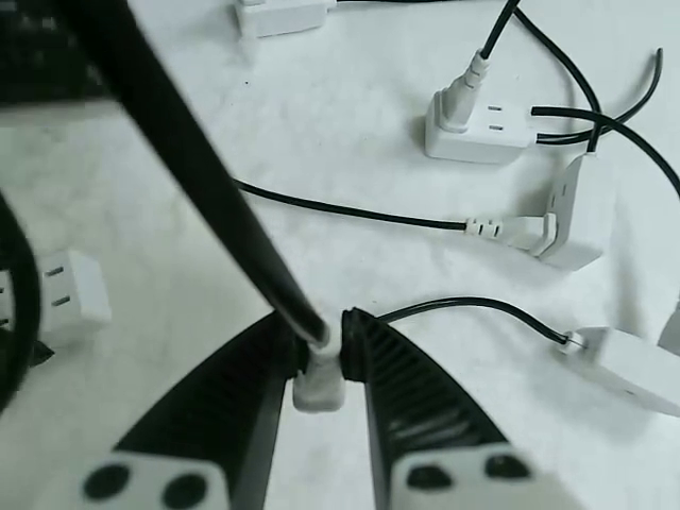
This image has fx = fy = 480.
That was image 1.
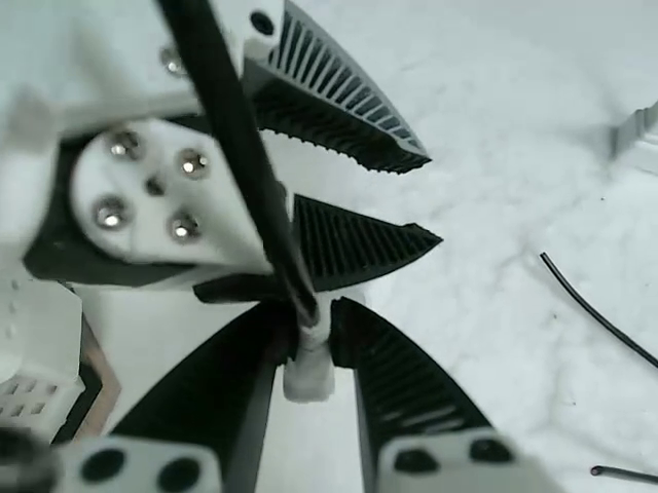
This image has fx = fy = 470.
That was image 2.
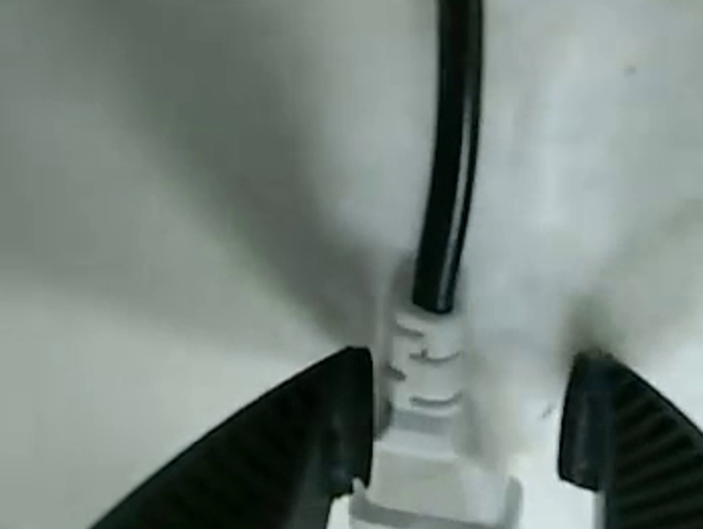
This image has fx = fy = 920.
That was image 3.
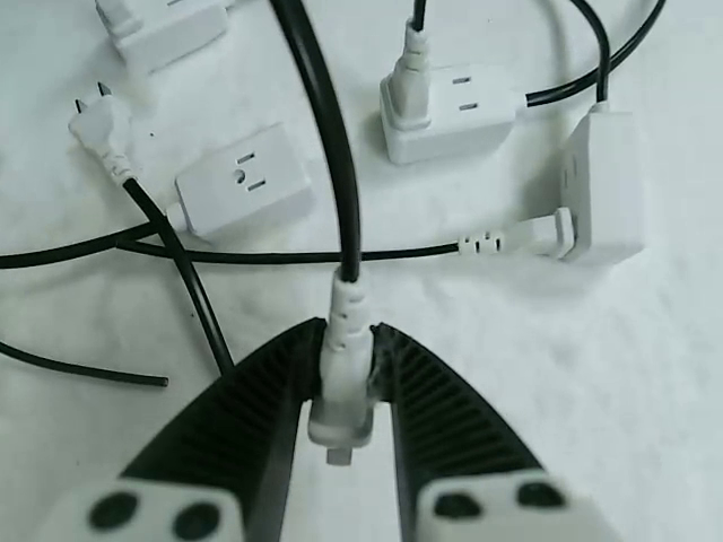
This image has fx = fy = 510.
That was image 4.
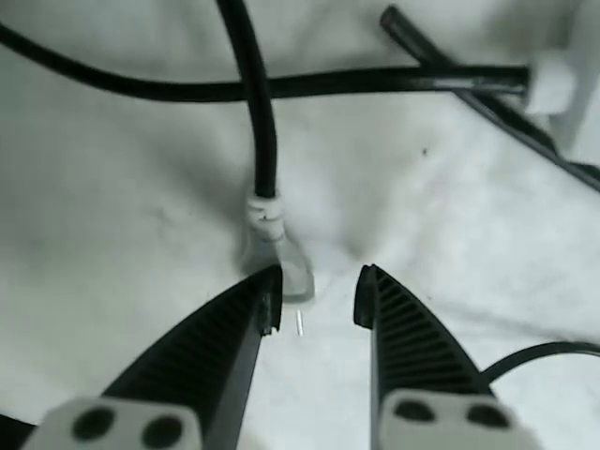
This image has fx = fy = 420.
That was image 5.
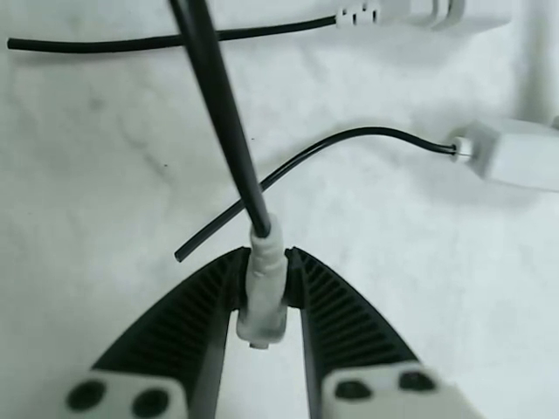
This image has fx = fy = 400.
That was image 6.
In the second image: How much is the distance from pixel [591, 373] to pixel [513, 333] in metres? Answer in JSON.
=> {"answer_m": 0.039}
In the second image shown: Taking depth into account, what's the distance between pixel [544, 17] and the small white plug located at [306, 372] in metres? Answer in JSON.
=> {"answer_m": 0.328}
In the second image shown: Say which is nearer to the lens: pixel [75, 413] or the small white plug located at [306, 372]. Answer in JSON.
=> {"answer": "small white plug located at [306, 372]"}
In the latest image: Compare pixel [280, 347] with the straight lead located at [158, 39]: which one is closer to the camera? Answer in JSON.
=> {"answer": "straight lead located at [158, 39]"}
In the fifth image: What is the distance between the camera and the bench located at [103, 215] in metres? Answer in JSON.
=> {"answer_m": 0.122}
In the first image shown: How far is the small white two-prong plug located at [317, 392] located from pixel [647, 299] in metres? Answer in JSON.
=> {"answer_m": 0.179}
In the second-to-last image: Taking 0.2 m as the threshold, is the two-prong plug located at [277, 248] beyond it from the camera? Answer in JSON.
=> {"answer": false}
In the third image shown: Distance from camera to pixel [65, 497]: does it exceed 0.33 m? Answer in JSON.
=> {"answer": false}
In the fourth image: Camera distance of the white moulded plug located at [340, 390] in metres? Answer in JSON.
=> {"answer_m": 0.121}
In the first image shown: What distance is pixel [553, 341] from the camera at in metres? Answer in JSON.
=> {"answer_m": 0.216}
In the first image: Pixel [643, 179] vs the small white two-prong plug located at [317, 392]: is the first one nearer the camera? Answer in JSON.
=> {"answer": false}
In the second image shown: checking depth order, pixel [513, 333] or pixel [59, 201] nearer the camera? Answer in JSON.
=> {"answer": "pixel [59, 201]"}
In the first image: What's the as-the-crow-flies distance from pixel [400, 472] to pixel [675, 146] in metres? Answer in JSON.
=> {"answer_m": 0.269}
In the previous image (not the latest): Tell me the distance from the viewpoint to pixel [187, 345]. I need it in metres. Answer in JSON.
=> {"answer_m": 0.095}
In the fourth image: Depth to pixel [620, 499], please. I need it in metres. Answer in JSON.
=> {"answer_m": 0.164}
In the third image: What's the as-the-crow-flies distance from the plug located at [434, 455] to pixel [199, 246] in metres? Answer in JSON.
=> {"answer_m": 0.044}
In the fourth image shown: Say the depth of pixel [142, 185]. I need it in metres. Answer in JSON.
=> {"answer_m": 0.210}
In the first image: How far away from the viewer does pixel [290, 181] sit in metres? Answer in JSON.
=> {"answer_m": 0.236}
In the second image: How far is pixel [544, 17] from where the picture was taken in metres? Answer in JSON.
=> {"answer_m": 0.336}
